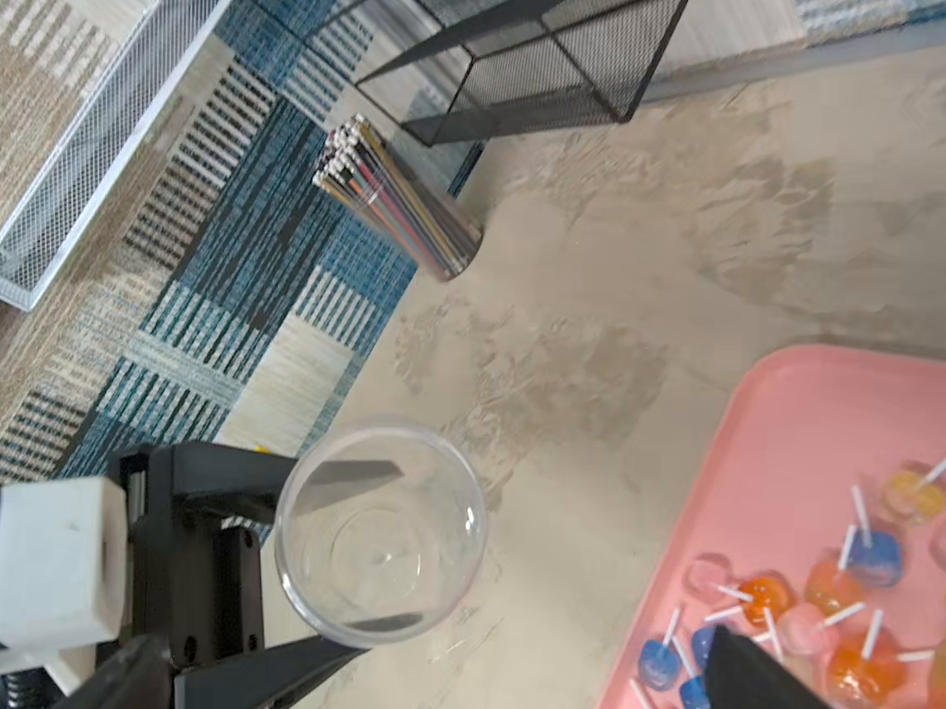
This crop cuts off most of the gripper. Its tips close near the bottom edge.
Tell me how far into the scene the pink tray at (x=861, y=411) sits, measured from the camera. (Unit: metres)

0.288

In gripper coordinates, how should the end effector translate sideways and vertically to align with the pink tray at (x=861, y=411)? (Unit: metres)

right 0.215 and down 0.063

